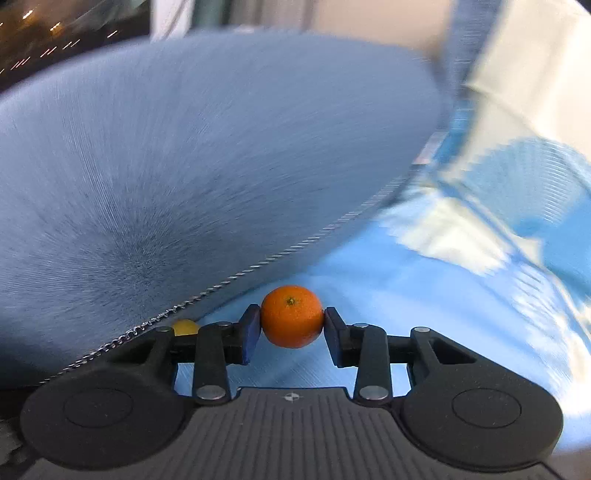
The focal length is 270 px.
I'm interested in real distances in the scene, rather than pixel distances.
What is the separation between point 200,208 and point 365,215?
19.8 centimetres

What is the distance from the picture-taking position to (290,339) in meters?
0.12

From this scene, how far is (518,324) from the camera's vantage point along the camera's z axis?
23.1cm

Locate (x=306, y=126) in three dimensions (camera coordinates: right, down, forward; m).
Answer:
(0.007, -0.068, 0.145)

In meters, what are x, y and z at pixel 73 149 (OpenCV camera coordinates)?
(-0.085, -0.039, 0.077)

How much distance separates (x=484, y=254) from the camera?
0.29 m

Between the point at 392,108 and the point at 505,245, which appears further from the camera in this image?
the point at 505,245

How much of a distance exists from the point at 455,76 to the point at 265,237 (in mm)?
330

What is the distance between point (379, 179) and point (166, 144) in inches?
7.85

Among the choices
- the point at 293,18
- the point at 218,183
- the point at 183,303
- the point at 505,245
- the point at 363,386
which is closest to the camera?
the point at 363,386

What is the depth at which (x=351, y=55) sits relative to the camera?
186 millimetres

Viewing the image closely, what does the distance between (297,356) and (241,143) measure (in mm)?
149

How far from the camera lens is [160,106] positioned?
98mm

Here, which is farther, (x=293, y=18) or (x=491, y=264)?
(x=293, y=18)

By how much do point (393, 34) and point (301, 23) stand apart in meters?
0.24

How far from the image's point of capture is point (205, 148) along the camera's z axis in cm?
11.2

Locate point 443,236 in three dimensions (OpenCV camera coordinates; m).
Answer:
(0.185, -0.015, 0.303)

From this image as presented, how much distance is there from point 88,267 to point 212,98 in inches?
3.70

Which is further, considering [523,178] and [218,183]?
[523,178]

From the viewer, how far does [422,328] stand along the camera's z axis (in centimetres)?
8.9

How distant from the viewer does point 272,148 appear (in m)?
0.14

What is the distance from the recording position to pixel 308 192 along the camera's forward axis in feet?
0.57

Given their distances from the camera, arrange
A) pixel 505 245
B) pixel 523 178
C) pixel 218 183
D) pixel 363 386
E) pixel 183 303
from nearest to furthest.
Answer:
pixel 363 386 → pixel 218 183 → pixel 183 303 → pixel 523 178 → pixel 505 245
